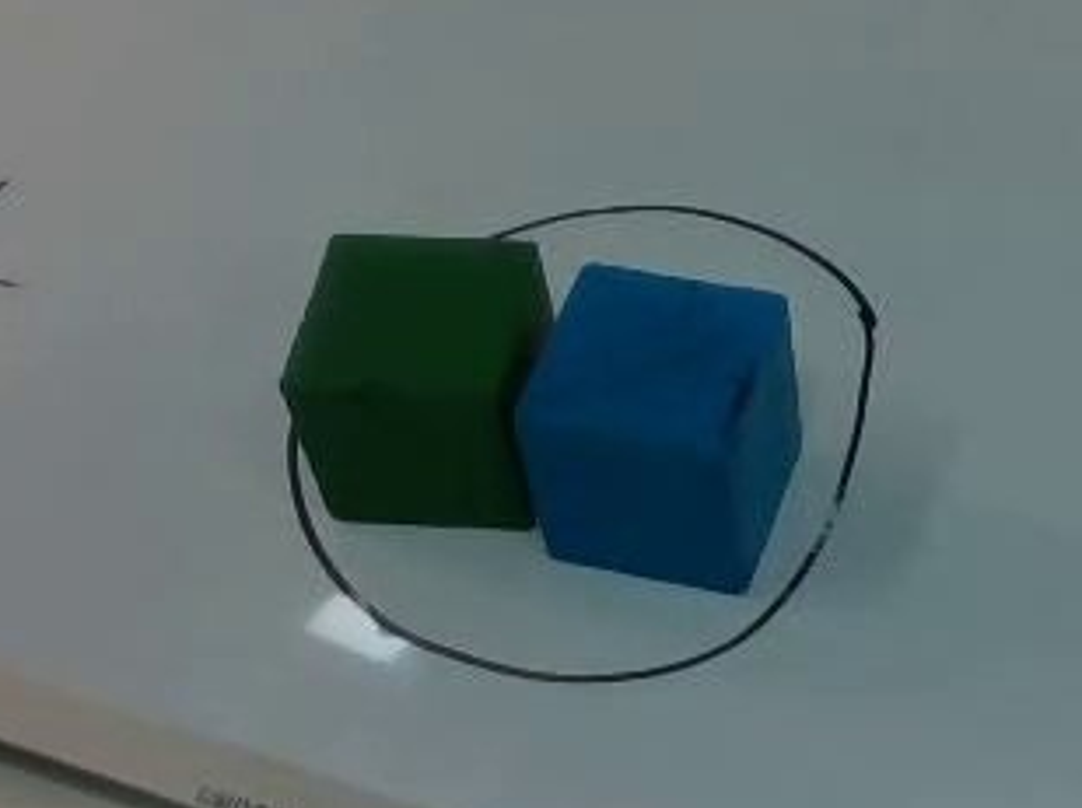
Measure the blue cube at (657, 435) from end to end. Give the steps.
True size ≈ 6.9 cm
Edge pixels: (633, 575), (685, 278)
Size in pixels = √((685 - 633)² + (575 - 278)²) = 302 px
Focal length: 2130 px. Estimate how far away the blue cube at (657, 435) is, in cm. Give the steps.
Distance = focal length · true size / size in pixels = 2130 · 6.9 / 302 = 48.7 cm
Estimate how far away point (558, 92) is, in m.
0.615
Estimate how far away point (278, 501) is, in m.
0.522
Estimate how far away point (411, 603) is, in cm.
49.8
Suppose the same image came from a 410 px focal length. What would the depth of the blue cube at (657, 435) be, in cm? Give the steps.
Distance = focal length · true size / size in pixels = 410 · 6.9 / 302 = 9.4 cm
